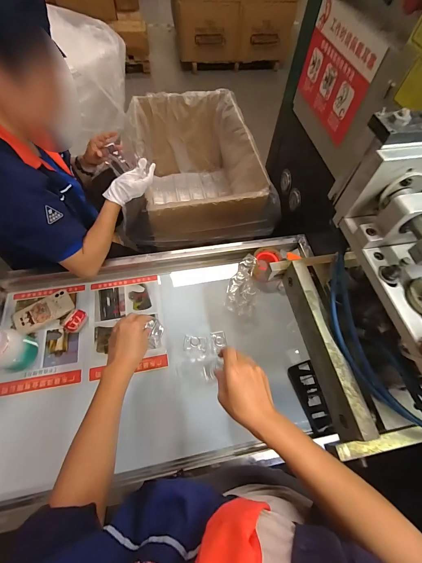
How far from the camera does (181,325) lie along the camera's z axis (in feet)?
2.40

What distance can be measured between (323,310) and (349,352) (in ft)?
0.25

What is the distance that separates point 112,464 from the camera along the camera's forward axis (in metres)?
0.39

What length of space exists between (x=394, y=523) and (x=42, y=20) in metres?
1.01

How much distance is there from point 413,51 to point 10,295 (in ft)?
3.51

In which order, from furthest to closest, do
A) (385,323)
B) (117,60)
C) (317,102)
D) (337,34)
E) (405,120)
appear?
(117,60) > (317,102) > (337,34) > (385,323) > (405,120)

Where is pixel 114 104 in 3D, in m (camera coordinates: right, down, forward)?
(-0.410, -0.753, 1.101)

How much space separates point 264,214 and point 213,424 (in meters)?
0.70

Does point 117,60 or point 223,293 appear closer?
point 223,293

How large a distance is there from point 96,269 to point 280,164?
73.4 centimetres

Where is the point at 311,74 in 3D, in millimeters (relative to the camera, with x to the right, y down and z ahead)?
(274, -566, 709)

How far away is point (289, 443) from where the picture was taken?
1.104ft

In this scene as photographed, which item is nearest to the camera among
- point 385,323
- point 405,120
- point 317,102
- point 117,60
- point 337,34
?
point 405,120

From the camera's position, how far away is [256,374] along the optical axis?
1.304 feet

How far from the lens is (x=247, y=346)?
0.74 m

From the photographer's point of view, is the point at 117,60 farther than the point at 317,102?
Yes

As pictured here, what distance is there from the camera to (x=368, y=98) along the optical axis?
0.54m

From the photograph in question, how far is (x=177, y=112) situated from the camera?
1098mm

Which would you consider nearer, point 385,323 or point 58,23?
point 385,323

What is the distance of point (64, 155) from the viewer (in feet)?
2.77

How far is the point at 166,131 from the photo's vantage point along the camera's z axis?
1.16 meters

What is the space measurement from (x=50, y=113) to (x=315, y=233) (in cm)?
87.0

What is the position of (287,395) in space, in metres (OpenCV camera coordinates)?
(0.202, 0.300, 0.682)
